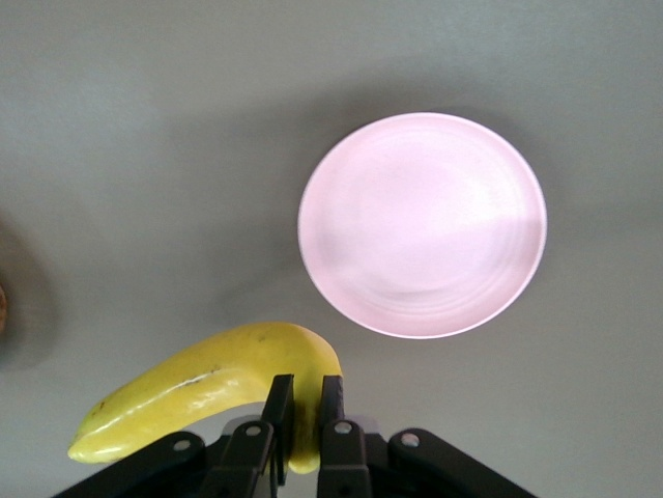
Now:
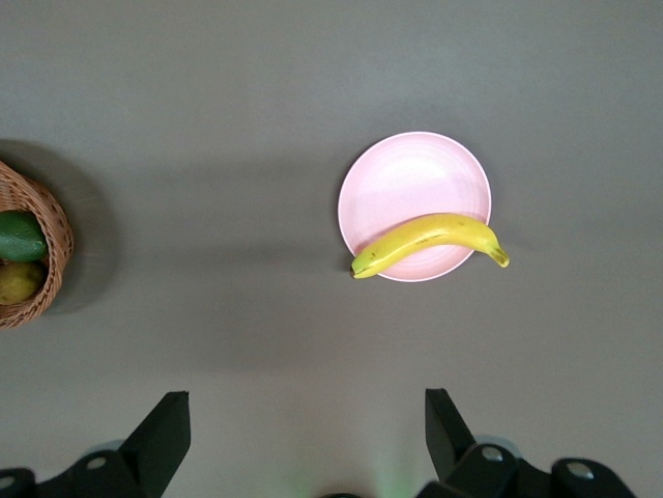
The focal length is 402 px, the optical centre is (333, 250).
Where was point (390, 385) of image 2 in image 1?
hidden
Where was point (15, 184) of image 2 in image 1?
out of view
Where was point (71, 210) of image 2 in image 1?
out of view
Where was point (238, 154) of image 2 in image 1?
[162, 176]
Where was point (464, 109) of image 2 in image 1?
[491, 70]
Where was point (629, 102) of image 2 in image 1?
out of view
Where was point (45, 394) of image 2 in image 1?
[26, 450]
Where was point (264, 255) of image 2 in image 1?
[222, 305]
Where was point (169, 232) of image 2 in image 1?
[104, 281]
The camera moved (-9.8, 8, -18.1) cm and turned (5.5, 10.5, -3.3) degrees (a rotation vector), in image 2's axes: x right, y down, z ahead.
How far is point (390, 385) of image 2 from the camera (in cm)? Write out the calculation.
In image 1: hidden, so can't triangulate
Depth by eye ≈ 62.6 cm
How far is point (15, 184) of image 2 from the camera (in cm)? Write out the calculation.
In image 1: out of view, so can't triangulate
Depth by eye ≈ 47.2 cm
